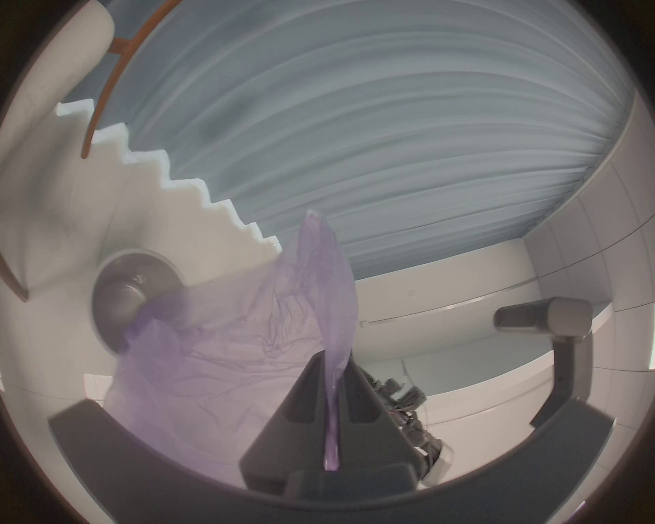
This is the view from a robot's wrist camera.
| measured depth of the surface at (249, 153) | 54.6 centimeters |
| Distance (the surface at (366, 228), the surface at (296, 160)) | 67.2 centimeters |
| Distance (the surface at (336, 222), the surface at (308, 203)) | 27.4 centimeters |
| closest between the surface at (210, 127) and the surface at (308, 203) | The surface at (210, 127) |
